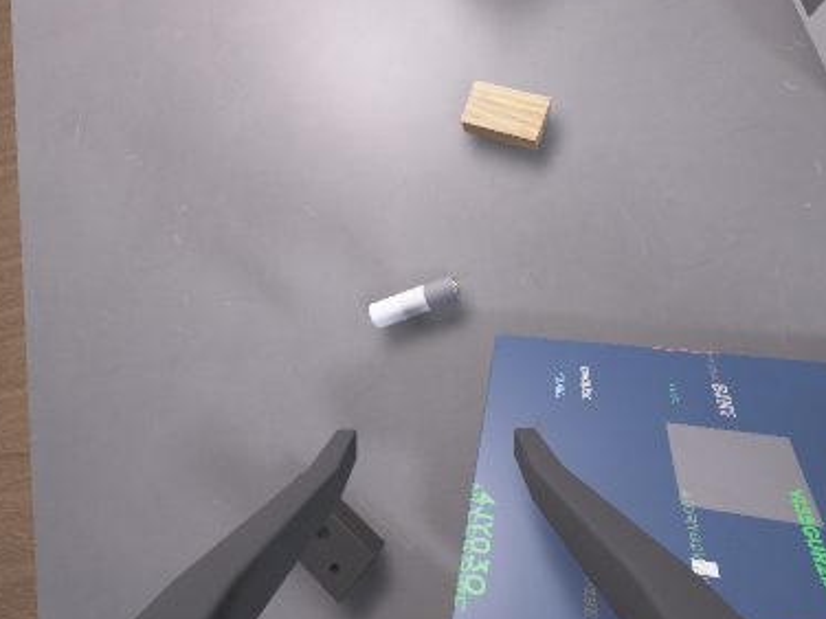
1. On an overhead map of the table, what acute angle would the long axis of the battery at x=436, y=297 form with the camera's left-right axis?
Roughly 19 degrees.
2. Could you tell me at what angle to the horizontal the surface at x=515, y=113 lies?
Roughly 0 degrees.
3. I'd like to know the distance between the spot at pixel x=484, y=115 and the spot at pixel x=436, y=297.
Roughly 10 centimetres.
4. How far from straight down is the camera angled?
Roughly 17 degrees.
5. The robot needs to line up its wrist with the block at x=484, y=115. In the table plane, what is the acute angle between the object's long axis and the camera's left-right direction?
Roughly 21 degrees.
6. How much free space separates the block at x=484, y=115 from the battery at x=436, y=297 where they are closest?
Roughly 8 centimetres.
